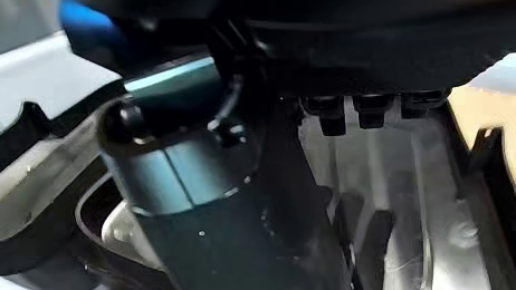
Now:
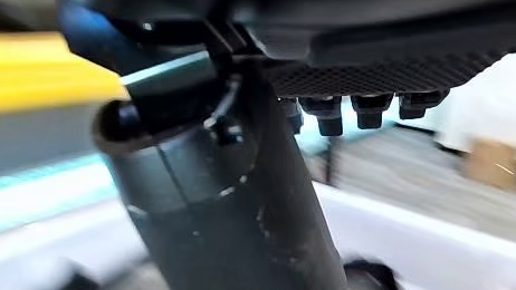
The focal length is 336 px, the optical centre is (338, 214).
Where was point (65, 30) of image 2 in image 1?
on the gripper
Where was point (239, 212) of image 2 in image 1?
on the gripper
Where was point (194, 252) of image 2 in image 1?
on the gripper
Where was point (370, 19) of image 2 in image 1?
on the gripper
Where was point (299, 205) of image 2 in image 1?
on the gripper
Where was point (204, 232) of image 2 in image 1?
on the gripper
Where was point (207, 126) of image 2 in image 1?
on the gripper
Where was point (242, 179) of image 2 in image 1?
on the gripper
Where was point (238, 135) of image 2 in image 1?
on the gripper
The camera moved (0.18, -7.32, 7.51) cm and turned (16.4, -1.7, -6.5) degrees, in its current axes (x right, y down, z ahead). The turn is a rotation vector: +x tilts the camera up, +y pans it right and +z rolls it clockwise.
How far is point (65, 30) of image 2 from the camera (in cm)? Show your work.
Same point in image 1: it moves with the camera, so can't triangulate
Depth ~ 5.0 cm
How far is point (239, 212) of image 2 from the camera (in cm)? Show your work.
Same point in image 1: it moves with the camera, so can't triangulate
Depth ~ 6.1 cm
